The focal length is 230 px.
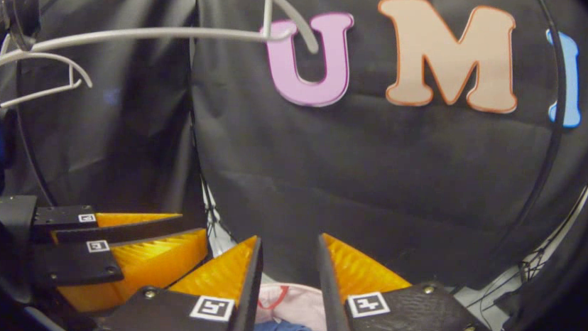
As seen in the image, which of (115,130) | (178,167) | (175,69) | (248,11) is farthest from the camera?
(178,167)

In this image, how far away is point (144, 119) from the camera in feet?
1.942

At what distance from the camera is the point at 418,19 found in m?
0.345

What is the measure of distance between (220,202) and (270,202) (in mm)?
275

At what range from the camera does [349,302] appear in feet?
0.226

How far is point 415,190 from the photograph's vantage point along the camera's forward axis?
550 mm

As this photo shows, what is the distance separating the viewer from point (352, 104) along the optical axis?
0.546m

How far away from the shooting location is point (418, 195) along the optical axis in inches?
21.66

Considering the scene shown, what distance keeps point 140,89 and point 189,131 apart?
0.280 meters

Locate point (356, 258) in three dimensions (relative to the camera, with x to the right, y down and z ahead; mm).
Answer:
(36, 61, 115)

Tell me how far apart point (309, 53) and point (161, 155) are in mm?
617

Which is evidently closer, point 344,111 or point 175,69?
point 344,111

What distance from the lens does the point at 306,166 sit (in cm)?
67.7

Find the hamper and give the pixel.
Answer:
(296, 304)

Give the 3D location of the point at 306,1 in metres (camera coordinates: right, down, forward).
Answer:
(0.039, -0.509, 0.466)

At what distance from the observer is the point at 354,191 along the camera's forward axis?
63.6cm

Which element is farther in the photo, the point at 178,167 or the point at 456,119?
the point at 178,167

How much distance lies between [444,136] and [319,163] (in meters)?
0.360
